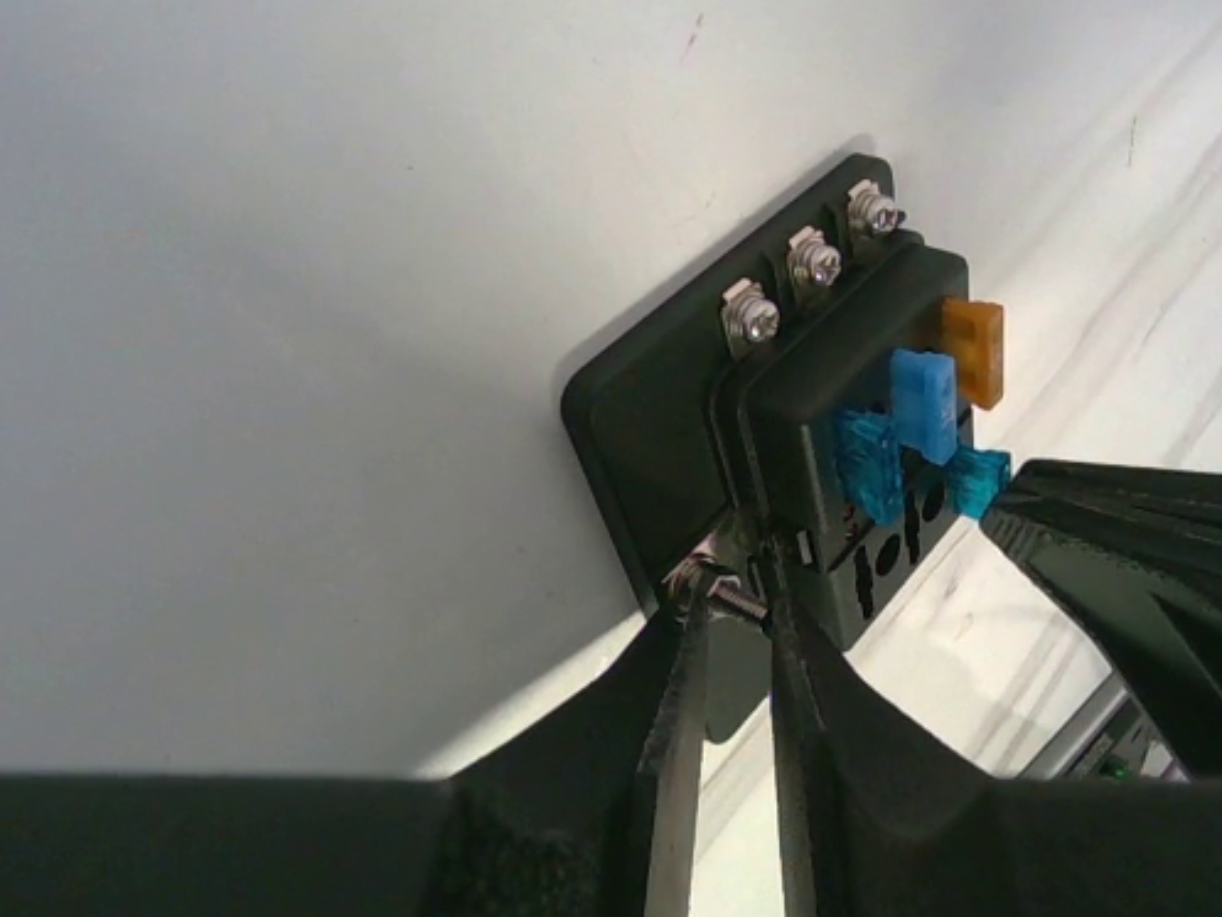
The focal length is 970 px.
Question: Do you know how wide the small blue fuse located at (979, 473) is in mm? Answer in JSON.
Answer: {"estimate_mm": 11}

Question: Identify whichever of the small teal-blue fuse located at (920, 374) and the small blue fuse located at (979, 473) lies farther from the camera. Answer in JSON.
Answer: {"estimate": "small blue fuse"}

